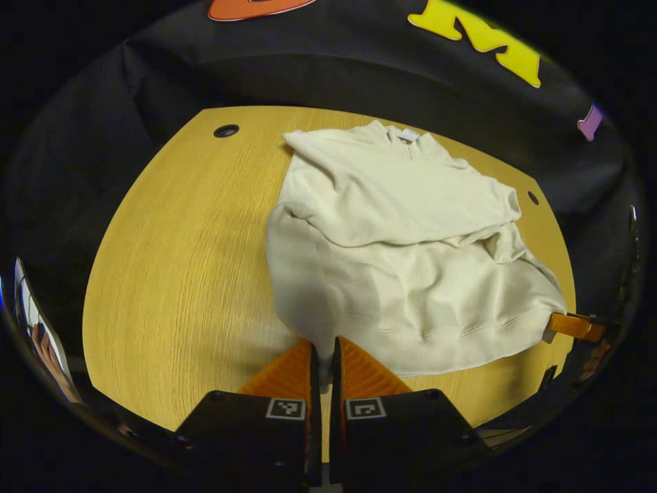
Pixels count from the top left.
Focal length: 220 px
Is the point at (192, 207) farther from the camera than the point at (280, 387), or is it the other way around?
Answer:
The point at (192, 207).
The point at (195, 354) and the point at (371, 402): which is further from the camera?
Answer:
The point at (195, 354).
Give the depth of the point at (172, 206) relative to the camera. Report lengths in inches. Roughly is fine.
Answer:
8 inches.
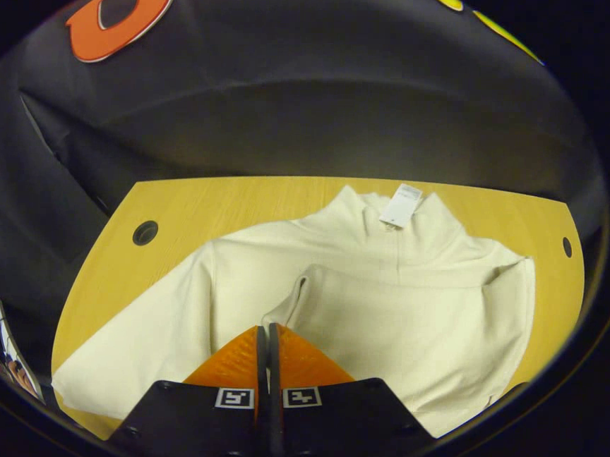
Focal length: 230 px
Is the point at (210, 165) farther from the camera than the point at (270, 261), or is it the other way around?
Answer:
The point at (210, 165).
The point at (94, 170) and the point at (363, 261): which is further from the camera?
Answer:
The point at (94, 170).
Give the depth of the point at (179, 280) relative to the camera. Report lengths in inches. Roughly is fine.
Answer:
10 inches.
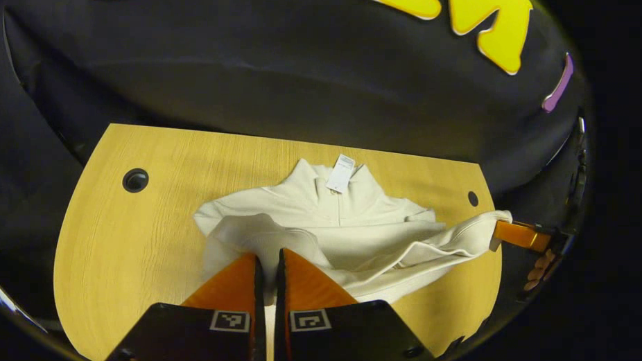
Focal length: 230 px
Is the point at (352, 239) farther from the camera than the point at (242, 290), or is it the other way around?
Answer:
The point at (352, 239).
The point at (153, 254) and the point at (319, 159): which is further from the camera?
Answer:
The point at (319, 159).
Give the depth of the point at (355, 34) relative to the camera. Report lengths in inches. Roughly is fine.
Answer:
10 inches.
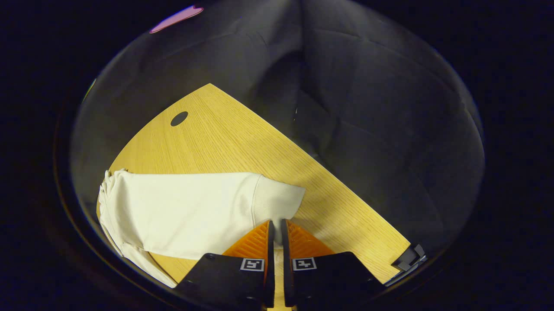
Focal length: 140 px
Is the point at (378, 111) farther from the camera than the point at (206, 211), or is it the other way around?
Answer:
The point at (378, 111).
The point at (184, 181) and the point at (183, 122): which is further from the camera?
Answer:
The point at (183, 122).
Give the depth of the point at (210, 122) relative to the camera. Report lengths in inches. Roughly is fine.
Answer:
9 inches.
